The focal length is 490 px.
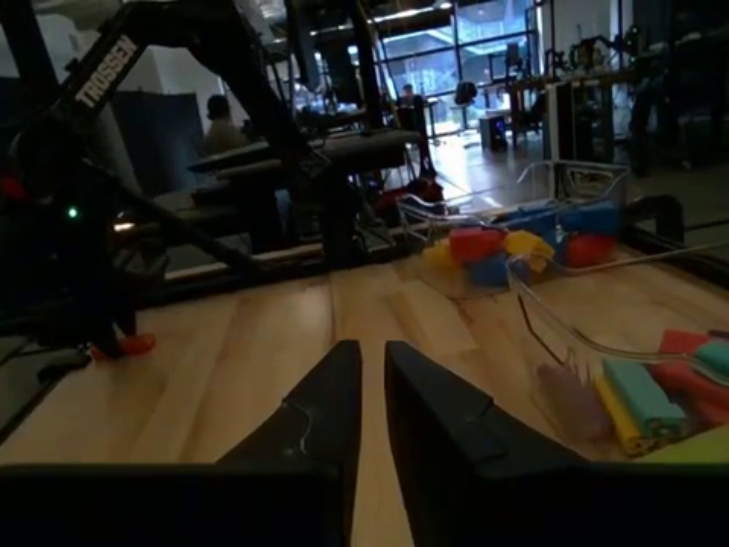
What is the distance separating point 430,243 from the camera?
2.423 ft

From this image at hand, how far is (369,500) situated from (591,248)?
0.438 metres

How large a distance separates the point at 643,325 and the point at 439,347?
18.4cm

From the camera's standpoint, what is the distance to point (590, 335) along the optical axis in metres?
0.468

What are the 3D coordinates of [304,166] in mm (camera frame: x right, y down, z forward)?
(-84, -147, 678)

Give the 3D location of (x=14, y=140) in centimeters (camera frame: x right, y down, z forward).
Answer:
(-34.3, -13.0, 45.7)

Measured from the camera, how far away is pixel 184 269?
36.68 inches

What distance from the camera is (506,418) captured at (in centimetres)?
7.1

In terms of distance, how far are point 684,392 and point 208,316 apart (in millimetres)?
545

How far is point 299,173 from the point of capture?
2.228 feet

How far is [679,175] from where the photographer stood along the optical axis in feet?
13.433

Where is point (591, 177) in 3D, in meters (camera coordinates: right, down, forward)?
(0.315, -0.134, 0.708)

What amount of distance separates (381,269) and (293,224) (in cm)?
46.8

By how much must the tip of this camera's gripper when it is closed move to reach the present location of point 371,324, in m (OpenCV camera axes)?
(0.004, 0.039, 0.457)

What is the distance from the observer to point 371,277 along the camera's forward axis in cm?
71.6

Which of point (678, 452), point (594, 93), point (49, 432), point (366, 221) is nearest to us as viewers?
point (678, 452)

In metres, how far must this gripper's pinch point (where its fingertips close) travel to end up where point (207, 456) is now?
0.329

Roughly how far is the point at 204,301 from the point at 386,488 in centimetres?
50.0

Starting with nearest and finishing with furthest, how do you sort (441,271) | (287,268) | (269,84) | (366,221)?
(269,84) < (441,271) < (287,268) < (366,221)

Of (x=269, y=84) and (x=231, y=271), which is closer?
(x=269, y=84)

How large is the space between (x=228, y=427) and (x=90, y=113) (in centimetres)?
35.6

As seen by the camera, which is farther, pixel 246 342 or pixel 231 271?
pixel 231 271

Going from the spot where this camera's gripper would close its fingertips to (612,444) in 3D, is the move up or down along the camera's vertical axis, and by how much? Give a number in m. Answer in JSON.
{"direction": "down", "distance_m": 0.092}

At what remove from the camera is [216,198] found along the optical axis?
3.809 ft

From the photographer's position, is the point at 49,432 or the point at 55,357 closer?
the point at 49,432

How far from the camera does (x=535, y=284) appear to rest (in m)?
0.592

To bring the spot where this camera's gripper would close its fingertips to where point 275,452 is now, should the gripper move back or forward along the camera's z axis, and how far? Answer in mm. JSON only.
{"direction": "back", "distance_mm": 50}
